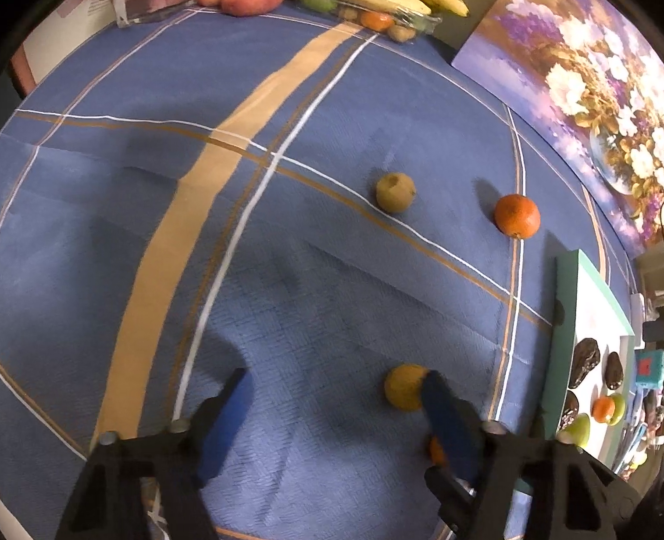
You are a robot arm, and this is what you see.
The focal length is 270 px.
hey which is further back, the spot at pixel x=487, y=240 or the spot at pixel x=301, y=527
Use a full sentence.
Of the spot at pixel x=487, y=240 and the spot at pixel x=301, y=527, the one sitting further away is the spot at pixel x=487, y=240.
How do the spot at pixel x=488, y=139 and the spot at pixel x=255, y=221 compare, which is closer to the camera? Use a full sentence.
Of the spot at pixel x=488, y=139 and the spot at pixel x=255, y=221, nearest the camera position is the spot at pixel x=255, y=221.
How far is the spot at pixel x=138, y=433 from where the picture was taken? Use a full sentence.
The depth of the spot at pixel x=138, y=433 is 9.2 cm.
